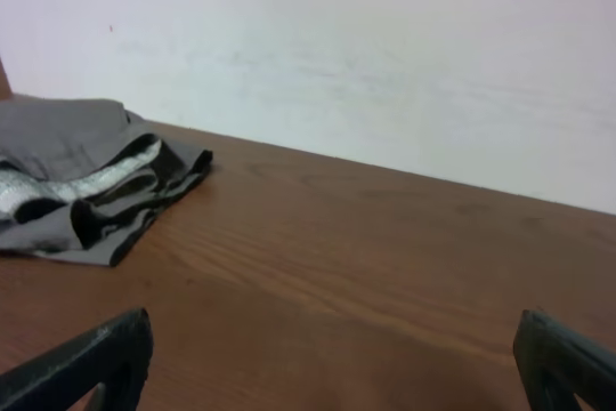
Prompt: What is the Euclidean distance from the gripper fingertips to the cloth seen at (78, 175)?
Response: That's about 44.8 cm.

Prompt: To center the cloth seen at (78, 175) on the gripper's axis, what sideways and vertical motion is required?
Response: It's 29.7 cm to the left and 7.6 cm down.

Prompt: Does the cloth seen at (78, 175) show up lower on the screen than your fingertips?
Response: No.

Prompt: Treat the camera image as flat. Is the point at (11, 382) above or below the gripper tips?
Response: The point at (11, 382) appears below the gripper tips in the camera image.

